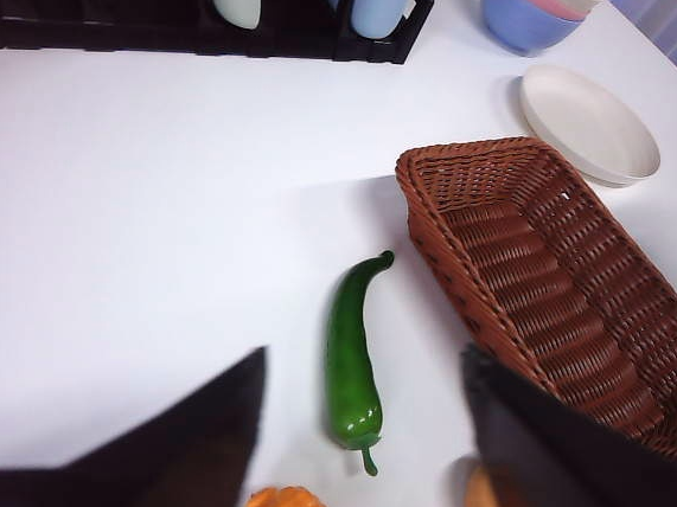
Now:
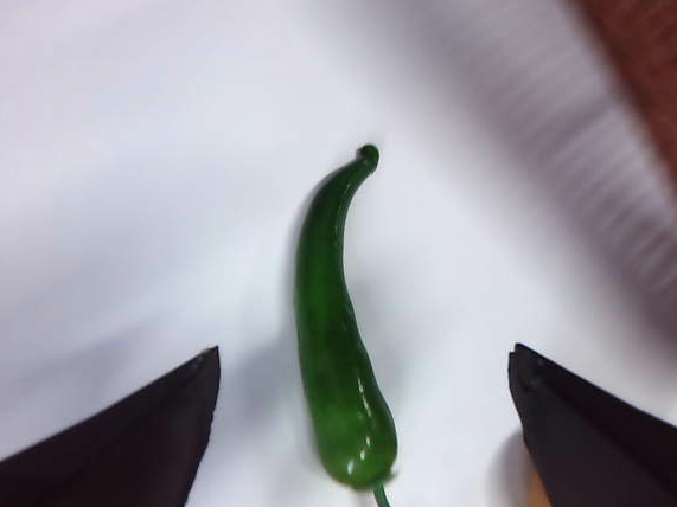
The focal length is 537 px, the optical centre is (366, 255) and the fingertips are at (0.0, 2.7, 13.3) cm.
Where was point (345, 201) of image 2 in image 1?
[370, 277]
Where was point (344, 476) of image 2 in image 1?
[344, 434]
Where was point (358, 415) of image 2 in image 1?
[364, 388]
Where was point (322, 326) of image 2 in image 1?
[347, 335]
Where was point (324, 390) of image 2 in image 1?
[342, 373]
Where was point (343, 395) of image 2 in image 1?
[355, 376]
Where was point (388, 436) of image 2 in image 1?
[378, 410]
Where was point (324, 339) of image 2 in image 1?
[347, 342]
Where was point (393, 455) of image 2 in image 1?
[380, 425]
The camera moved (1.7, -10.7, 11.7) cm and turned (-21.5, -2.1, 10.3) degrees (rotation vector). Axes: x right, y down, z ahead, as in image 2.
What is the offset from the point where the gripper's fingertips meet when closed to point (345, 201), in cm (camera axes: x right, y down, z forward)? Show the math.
Same point in image 1: (370, 277)
Lens distortion: small
Without the rotation = (370, 277) rotated by (21.5, 2.1, -10.3) degrees = (376, 66)
Shift in y = 66 - 201 = -135 px
Pixels from centre = 66 - 255 = -189 px
Depth = (focal length * move down - pixels from centre * move ahead) / shift = (537 * (-10.7) - (-189) * 11.7) / (-135) = (-5745.9 - (-2211.3)) / (-135) = -3534.6 / (-135) = 26.2 cm
Right of the camera = (x - centre x) * depth / focal length = (345 - 366) * 26.2 / 537 = -1.0 cm
Down from the camera = (y - centre y) * depth / focal length = (201 - 255) * 26.2 / 537 = -2.6 cm
From the fingertips = (right, down, depth) - fingertips = (-1.0, -2.6, 26.2) - (0.0, 2.7, 13.3) = (-1.0, -5.3, 12.9) cm
Between the fingers? no
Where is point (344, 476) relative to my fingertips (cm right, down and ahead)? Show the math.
Same point in image 1: (344, 434)
Lens distortion: small
Without the rotation = (344, 434) rotated by (21.5, 2.1, -10.3) degrees = (377, 226)
Shift in y = 226 - 476 = -250 px
Pixels from centre = 226 - 255 = -29 px
Depth = (focal length * move down - pixels from centre * move ahead) / shift = (537 * (-10.7) - (-29) * 11.7) / (-250) = (-5745.9 - (-339.3)) / (-250) = -5406.6 / (-250) = 21.6 cm
Right of the camera = (x - centre x) * depth / focal length = (344 - 366) * 21.6 / 537 = -0.9 cm
Down from the camera = (y - centre y) * depth / focal length = (476 - 255) * 21.6 / 537 = 8.9 cm
From the fingertips = (right, down, depth) - fingertips = (-0.9, 8.9, 21.6) - (0.0, 2.7, 13.3) = (-0.9, 6.2, 8.3) cm
Between the fingers? no
